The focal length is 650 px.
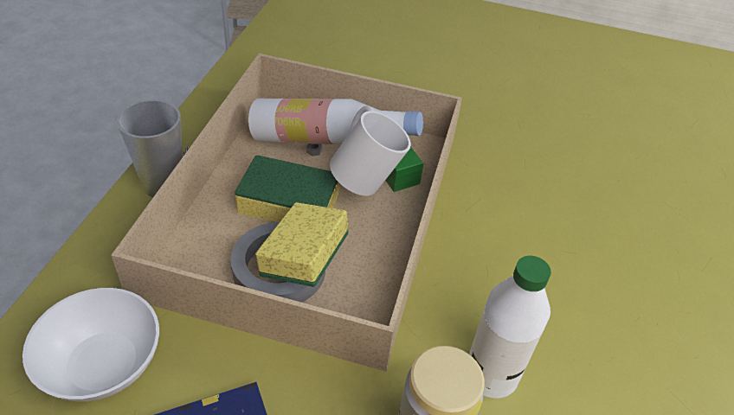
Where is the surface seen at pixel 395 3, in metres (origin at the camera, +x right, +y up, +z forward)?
(0.053, 0.383, 1.221)

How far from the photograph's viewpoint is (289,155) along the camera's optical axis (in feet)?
2.96

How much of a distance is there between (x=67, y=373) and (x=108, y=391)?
81 mm

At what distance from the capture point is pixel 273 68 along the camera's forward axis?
94.9 centimetres

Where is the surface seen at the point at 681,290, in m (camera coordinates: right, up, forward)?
(0.380, -0.100, 0.787)

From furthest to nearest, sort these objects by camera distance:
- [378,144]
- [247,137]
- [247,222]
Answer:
[247,137], [247,222], [378,144]

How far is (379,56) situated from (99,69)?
5.577 feet

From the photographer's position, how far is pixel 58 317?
0.67 metres

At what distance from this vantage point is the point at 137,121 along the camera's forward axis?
0.80 m

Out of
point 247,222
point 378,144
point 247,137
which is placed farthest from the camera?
point 247,137

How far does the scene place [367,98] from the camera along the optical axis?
0.94 meters

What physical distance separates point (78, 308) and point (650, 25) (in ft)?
3.48

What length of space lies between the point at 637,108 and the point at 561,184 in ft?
0.81

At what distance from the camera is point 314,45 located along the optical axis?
1.10m

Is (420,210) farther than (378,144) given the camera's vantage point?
Yes

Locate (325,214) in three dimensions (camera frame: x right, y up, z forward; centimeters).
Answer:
(-4.8, -0.8, 73.9)

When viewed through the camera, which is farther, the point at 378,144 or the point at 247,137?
the point at 247,137

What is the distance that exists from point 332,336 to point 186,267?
0.679ft

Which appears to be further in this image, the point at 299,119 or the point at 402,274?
the point at 299,119

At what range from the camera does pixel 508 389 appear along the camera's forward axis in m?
0.66

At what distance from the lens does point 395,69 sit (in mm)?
1070

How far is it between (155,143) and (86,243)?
5.82 inches

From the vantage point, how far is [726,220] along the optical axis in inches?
34.49
